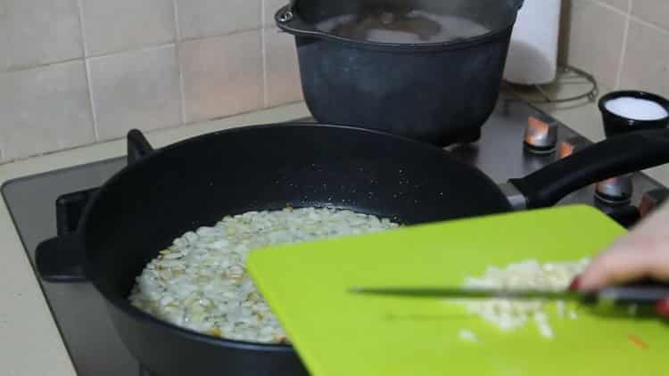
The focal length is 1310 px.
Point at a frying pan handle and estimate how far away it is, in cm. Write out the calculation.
Pixel: (61, 258)
Endpoints: (37, 270), (83, 249)
Size in the image = √((83 - 37)² + (270 - 249)²) = 51 px
Actual size ≈ 3.7 cm
Depth = focal length · actual size / size in the image = 1310 · 3.7 / 51 = 95.0 cm
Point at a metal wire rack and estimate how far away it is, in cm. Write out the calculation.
Pixel: (560, 79)
Endpoints: (505, 89), (597, 84)
Size in the image = √((597 - 505)² + (89 - 84)²) = 92 px
Actual size ≈ 9.4 cm
Depth = focal length · actual size / size in the image = 1310 · 9.4 / 92 = 133.8 cm
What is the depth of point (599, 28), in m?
1.327
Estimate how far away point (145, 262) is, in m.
1.103
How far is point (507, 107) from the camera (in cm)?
131.2
